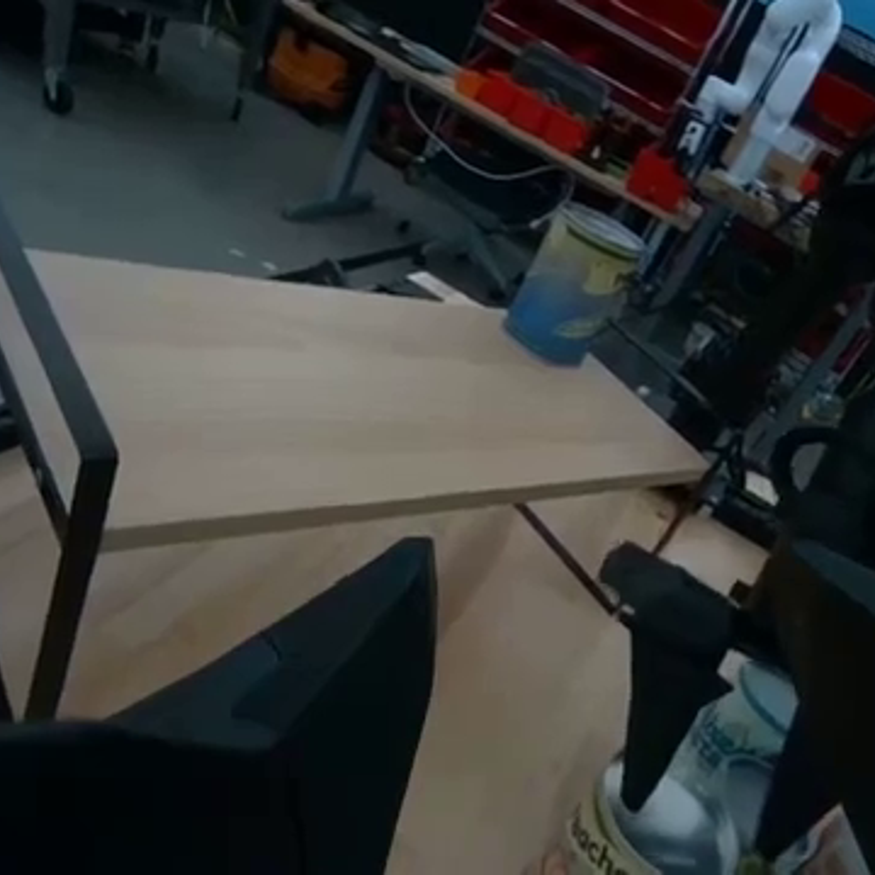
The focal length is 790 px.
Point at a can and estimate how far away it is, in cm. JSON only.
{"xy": [586, 256], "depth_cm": 52.4}
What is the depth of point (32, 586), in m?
0.398
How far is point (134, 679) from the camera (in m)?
0.384
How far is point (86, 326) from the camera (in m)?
0.347
